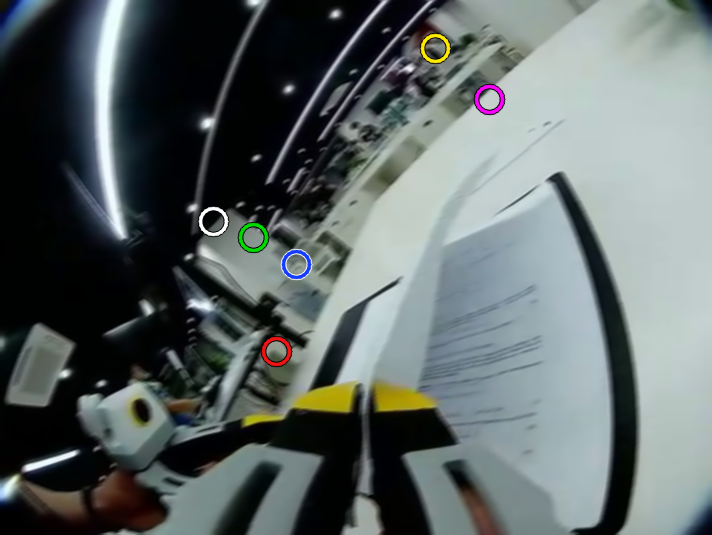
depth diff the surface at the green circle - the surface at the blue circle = 1.04 m.
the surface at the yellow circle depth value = 3.01 m.
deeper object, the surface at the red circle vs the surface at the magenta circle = The surface at the red circle.
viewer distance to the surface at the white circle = 4.75 m.
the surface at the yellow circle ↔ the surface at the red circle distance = 4.59 m.
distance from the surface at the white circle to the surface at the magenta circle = 5.25 m.
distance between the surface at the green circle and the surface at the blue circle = 1.58 m.
